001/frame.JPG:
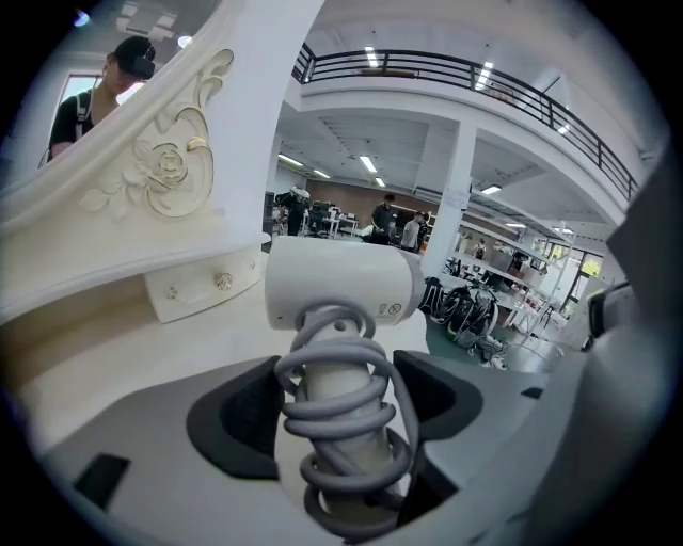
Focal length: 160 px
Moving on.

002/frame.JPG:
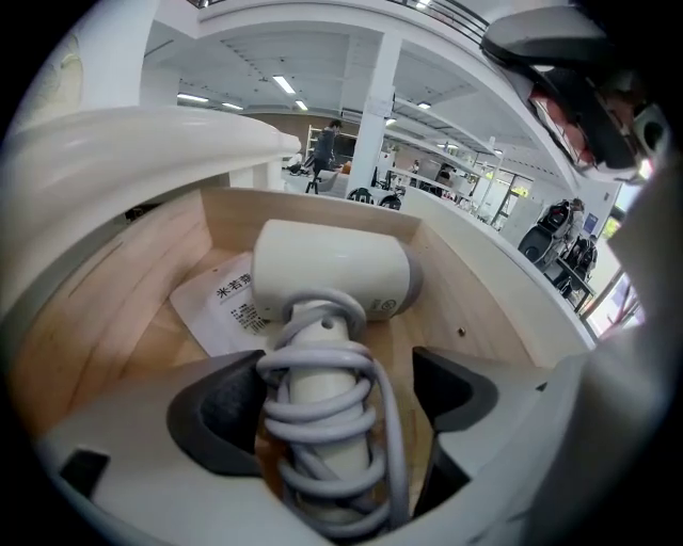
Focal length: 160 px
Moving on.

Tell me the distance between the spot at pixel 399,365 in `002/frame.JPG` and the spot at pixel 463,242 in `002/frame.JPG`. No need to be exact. 0.1 m
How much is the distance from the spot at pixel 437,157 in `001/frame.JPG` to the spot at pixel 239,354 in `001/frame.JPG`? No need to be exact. 3.9 m
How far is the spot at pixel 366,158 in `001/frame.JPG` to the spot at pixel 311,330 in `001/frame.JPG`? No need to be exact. 4.2 m
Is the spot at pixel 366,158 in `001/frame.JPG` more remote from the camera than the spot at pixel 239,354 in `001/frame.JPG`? Yes
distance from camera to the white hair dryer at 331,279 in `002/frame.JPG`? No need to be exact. 0.1 m
